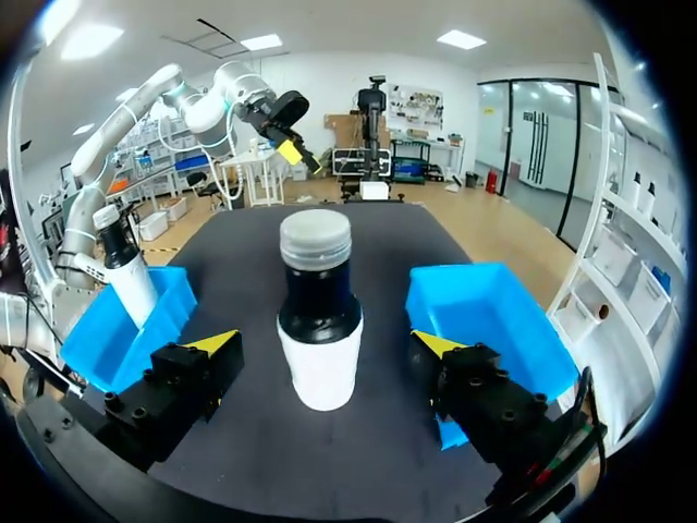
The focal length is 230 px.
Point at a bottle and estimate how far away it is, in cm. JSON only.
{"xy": [320, 316], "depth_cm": 13.7}
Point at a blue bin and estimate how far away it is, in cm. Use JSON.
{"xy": [463, 304], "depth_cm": 32.1}
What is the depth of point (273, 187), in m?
2.904
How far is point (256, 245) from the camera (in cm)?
50.1
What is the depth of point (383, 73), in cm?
318.6
